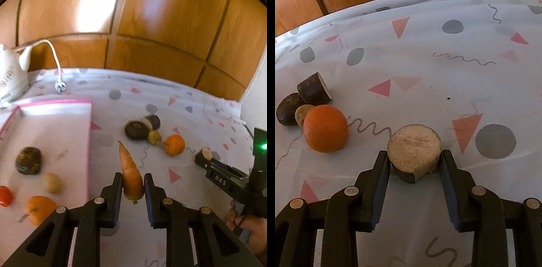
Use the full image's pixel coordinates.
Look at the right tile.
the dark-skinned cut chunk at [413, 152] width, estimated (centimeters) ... 3.3
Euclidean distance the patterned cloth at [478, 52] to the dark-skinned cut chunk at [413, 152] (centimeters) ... 14.2
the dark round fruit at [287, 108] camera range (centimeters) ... 16.3
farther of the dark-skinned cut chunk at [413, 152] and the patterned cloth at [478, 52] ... patterned cloth
